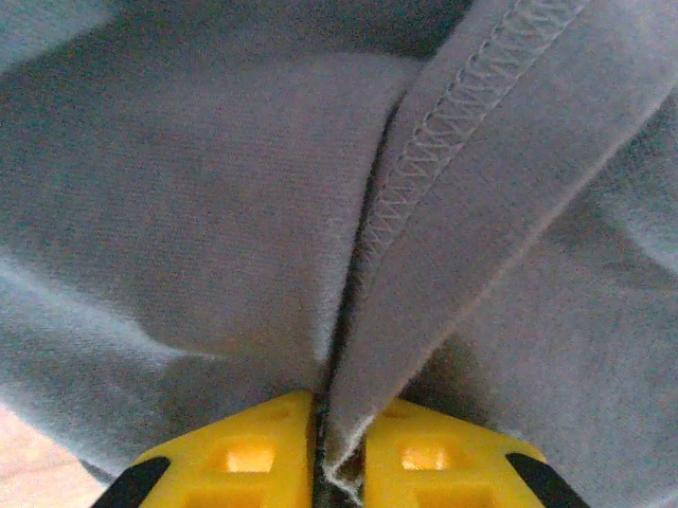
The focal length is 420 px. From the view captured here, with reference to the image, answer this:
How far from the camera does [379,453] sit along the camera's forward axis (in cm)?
6.4

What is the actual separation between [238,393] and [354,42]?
70 mm

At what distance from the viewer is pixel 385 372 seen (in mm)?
63

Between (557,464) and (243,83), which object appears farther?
(557,464)

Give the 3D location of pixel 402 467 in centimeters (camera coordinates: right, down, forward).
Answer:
(1.0, 3.1, 6.1)

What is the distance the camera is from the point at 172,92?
0.068m

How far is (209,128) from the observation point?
0.216ft

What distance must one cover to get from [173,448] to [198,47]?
66 mm

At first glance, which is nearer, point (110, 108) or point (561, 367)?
point (110, 108)

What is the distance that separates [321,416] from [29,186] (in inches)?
2.57

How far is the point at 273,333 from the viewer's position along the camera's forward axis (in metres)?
0.073

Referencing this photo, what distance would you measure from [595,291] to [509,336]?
0.83 inches

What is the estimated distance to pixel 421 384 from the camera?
8.8 cm

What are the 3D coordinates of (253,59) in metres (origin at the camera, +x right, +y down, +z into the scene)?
(-0.013, -0.032, 0.068)

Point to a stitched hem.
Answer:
(445, 127)

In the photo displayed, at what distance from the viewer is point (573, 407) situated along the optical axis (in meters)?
0.089

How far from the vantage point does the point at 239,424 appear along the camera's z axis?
0.240 feet

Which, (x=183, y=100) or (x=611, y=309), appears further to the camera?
(x=611, y=309)
